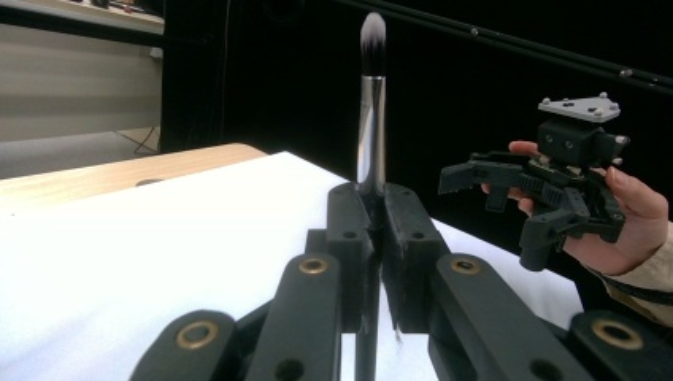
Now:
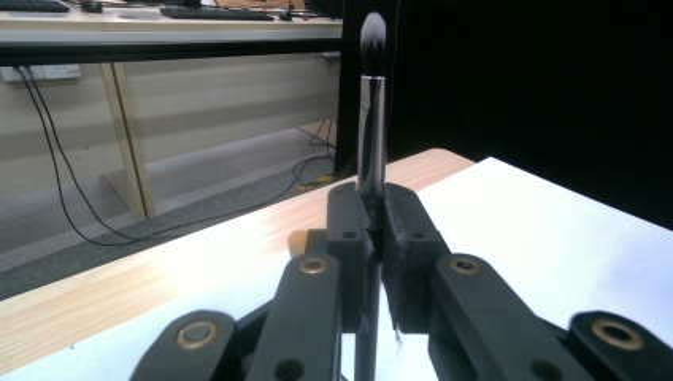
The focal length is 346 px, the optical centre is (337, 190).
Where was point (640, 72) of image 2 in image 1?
[417, 101]
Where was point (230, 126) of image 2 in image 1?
[11, 119]
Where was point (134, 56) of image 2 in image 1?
out of view
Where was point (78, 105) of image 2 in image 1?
out of view
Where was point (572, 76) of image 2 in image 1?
hidden
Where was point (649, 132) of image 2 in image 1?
[425, 149]
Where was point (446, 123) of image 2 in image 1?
[276, 135]
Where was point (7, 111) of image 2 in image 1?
out of view
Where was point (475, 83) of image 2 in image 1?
[300, 99]
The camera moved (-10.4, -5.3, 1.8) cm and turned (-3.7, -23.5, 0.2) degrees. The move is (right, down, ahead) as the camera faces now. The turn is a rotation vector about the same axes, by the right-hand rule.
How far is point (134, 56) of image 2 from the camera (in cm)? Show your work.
Same point in image 1: out of view, so can't triangulate
Estimated depth ≈ 78.8 cm
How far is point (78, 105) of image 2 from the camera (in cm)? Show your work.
Same point in image 1: out of view, so can't triangulate
Estimated depth ≈ 107.0 cm
